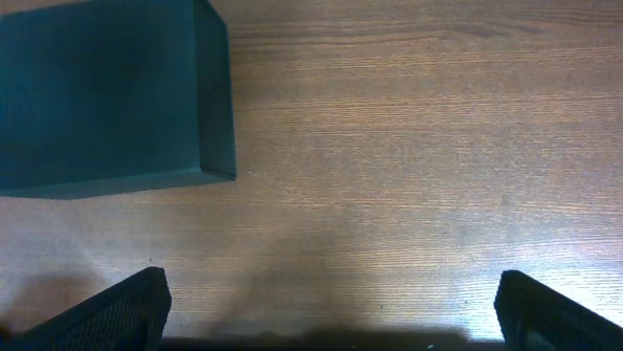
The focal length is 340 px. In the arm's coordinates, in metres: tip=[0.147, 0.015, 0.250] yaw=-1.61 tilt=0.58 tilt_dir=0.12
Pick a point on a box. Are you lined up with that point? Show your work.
Box: at (117, 102)
Where the gripper would land: (358, 231)
Error right in the image ≈ -0.219 m
Error up in the image ≈ 0.119 m
Image right, in the arm's axes = (cos(yaw), sin(yaw)) = (cos(-1.61), sin(-1.61)) = (-0.039, -0.999)
Image up, in the arm's axes = (-sin(yaw), cos(yaw)) = (0.999, -0.039)
Move = error right * image right + error up * image up = -0.219 * (-0.039, -0.999) + 0.119 * (0.999, -0.039) = (0.127, 0.214) m
Goal = tip + move = (0.147, 0.015) + (0.127, 0.214) = (0.274, 0.229) m
Length of the move = sqrt(0.127^2 + 0.214^2) = 0.249 m
Lined up (within 0.02 m)? 0.249 >= 0.02, so no
